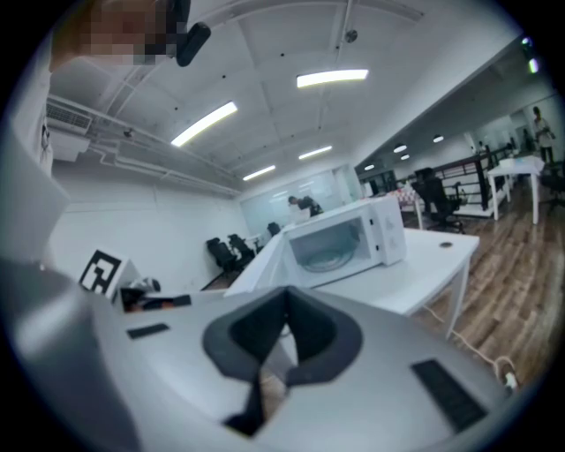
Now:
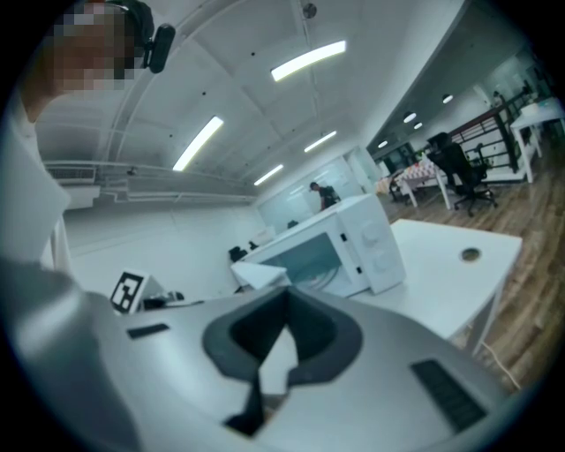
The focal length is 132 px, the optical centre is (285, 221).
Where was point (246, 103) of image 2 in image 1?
[258, 99]
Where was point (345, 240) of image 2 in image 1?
[372, 224]
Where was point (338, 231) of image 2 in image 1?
[369, 217]
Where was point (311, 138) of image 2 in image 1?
[307, 147]
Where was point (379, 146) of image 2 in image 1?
[365, 169]
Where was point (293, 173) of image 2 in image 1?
[281, 177]
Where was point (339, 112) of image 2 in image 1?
[338, 130]
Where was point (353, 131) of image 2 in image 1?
[346, 150]
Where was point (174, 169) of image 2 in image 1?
[172, 143]
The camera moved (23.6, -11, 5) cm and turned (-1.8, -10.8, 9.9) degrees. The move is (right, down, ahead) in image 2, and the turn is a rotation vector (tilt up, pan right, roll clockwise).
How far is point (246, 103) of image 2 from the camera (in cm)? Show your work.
Match in image 1: (258, 99)
Lens distortion: too large to triangulate
Depth ≈ 236.2 cm
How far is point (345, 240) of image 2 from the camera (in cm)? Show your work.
Match in image 1: (372, 224)
Lens distortion: too large to triangulate
Depth ≈ 31.9 cm
